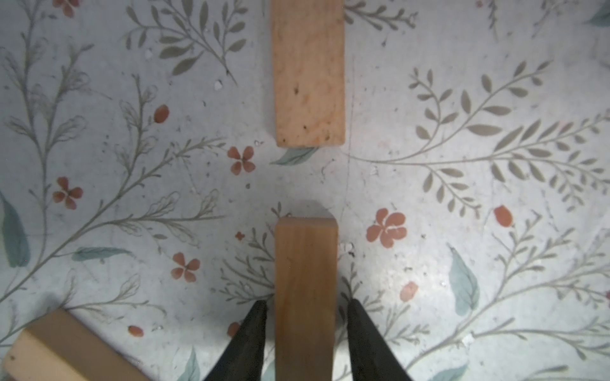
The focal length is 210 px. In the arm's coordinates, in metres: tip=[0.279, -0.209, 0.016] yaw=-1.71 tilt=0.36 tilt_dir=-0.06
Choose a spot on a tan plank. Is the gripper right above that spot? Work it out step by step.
Tan plank: at (305, 263)
Where the gripper would land: (305, 310)
Error right in the picture ≈ 0.000 m
Error up in the picture ≈ 0.025 m
Picture right, in the arm's axes = (cos(yaw), sin(yaw)) = (cos(-1.71), sin(-1.71)) = (-0.139, -0.990)
Picture up, in the arm's axes = (-sin(yaw), cos(yaw)) = (0.990, -0.139)
Move = error right × picture right + error up × picture up = 0.000 × (-0.139, -0.990) + 0.025 × (0.990, -0.139) = (0.025, -0.003) m
Target = tip + move = (0.279, -0.209) + (0.025, -0.003) = (0.304, -0.212) m
Length of the move = √(0.025² + (-0.003)²) = 0.025 m
Lined up (within 0.02 m)? 0.025 ≥ 0.02, so no
